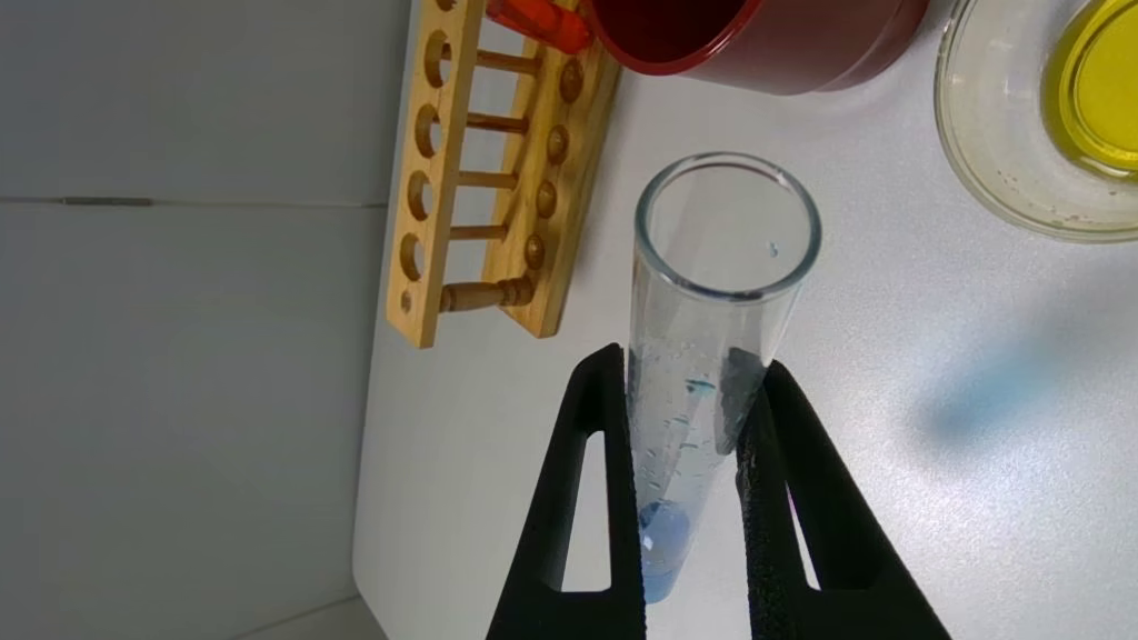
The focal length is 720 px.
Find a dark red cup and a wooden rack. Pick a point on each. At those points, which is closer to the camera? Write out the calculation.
Dark red cup: pixel (768, 46), depth ≈ 20.0 cm
Wooden rack: pixel (556, 123), depth ≈ 36.5 cm
Compare the depths: 20.0 < 36.5
Closer to the camera: dark red cup
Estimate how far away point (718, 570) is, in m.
0.35
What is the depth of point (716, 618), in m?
0.35
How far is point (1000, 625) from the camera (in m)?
0.25
